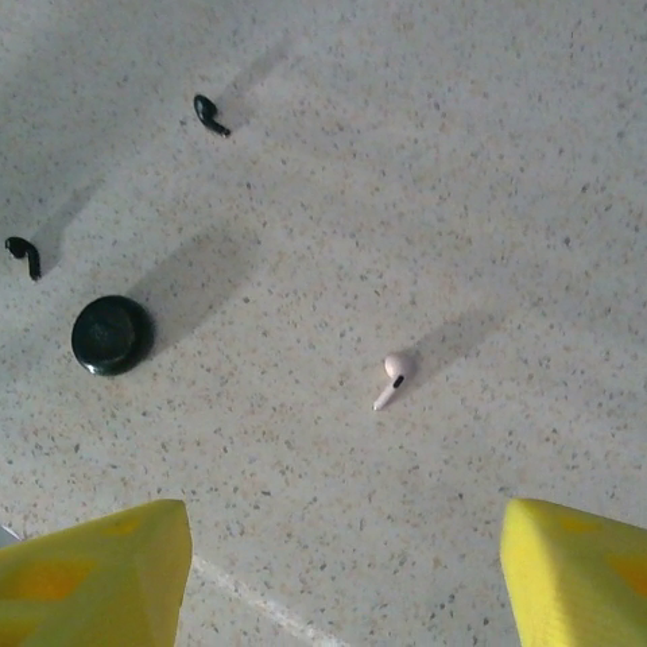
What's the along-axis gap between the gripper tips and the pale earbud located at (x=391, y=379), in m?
0.166
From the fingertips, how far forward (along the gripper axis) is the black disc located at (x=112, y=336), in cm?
20.7
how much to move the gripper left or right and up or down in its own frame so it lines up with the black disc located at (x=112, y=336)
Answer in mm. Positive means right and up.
[-134, -69]
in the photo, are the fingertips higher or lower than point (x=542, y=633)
higher
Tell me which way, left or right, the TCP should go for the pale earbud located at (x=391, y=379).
right
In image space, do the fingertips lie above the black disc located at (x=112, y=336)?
no
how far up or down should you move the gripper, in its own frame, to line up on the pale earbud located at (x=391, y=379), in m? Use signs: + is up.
-0.073
